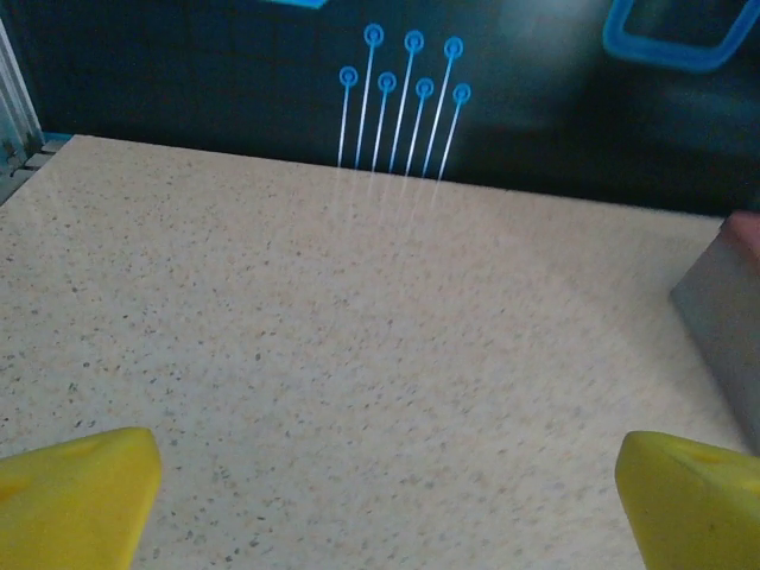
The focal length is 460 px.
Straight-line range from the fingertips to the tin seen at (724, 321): 35.5 centimeters.
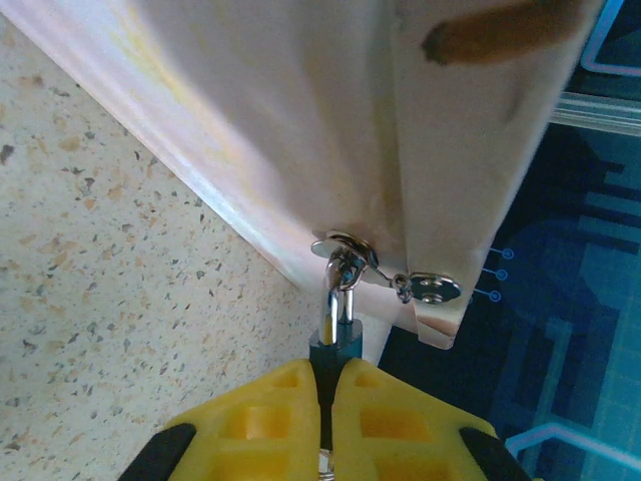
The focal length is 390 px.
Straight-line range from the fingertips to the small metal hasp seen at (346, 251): 3.2 centimeters.
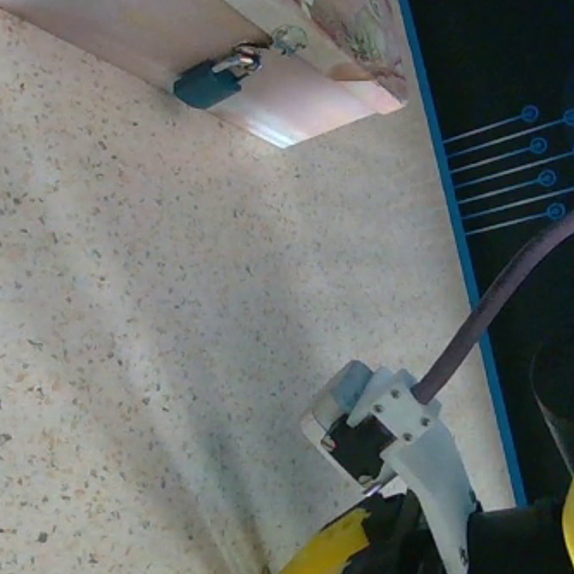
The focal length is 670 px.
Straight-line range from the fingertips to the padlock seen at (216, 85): 25.8 centimeters.
